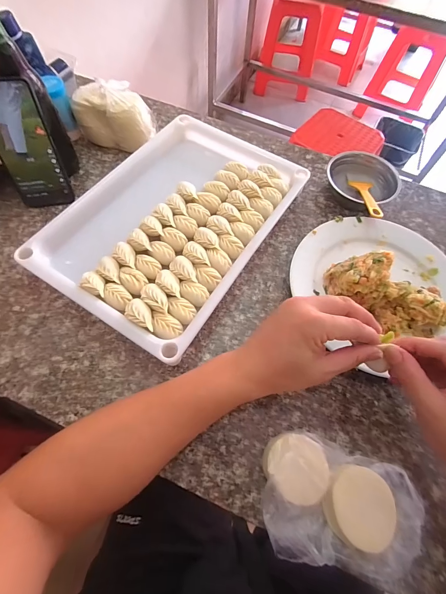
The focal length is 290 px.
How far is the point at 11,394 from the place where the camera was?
347 mm

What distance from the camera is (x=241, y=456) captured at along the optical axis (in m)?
0.330

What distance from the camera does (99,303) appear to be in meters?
0.360

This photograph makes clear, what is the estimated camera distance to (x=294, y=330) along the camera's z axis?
265mm

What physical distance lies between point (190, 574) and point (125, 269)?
1.394ft

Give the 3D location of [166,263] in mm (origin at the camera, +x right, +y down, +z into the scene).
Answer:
(-77, -46, 400)

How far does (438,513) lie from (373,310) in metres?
0.232

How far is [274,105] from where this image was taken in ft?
6.245

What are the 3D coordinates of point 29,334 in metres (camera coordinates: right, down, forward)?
(-0.252, 0.048, 0.380)

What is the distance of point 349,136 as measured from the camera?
101.7 centimetres

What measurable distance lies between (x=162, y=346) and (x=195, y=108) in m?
1.496

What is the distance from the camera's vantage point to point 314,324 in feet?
0.844

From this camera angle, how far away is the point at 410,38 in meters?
1.514

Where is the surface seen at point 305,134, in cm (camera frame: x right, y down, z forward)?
(28.5, -56.0, 100.9)

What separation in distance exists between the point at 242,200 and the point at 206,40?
122.2cm

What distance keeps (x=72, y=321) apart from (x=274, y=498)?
319mm

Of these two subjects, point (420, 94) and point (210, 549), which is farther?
point (420, 94)

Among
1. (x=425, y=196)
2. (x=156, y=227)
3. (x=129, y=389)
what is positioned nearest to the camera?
(x=129, y=389)

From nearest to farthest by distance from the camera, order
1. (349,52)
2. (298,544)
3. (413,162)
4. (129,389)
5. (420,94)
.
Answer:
(298,544) → (129,389) → (413,162) → (420,94) → (349,52)

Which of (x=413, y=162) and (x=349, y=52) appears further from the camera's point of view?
(x=349, y=52)

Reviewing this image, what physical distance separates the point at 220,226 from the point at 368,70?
2444 millimetres

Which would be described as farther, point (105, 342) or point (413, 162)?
point (413, 162)

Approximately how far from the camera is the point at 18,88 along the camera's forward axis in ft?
1.216
